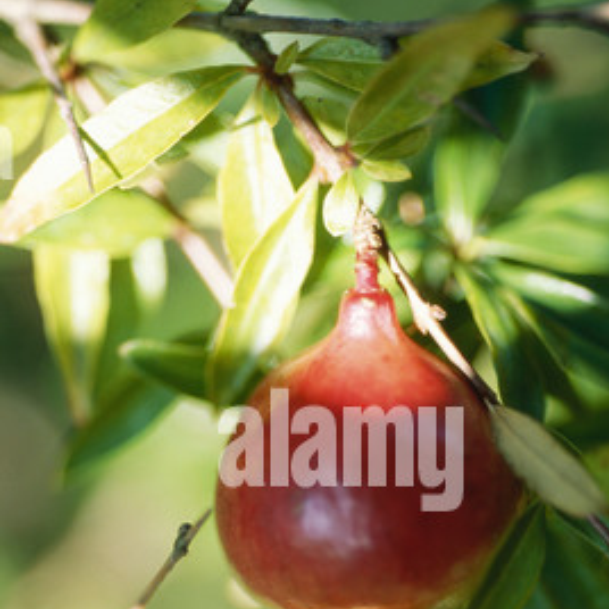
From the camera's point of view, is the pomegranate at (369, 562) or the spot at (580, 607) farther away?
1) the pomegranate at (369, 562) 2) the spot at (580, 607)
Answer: 2) the spot at (580, 607)
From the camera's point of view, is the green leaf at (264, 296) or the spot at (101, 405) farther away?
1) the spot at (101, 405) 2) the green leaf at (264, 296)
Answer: 1) the spot at (101, 405)
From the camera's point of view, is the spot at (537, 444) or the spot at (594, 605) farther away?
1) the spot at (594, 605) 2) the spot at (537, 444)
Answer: 1) the spot at (594, 605)
